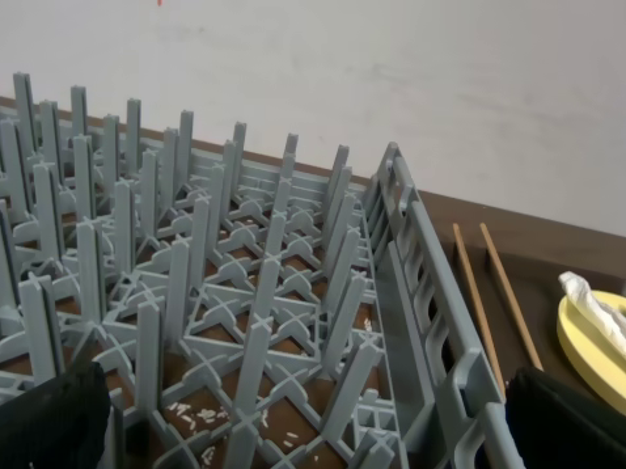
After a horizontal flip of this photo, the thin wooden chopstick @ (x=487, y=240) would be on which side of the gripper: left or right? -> Left
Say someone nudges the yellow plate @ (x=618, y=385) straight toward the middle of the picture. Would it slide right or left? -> Left
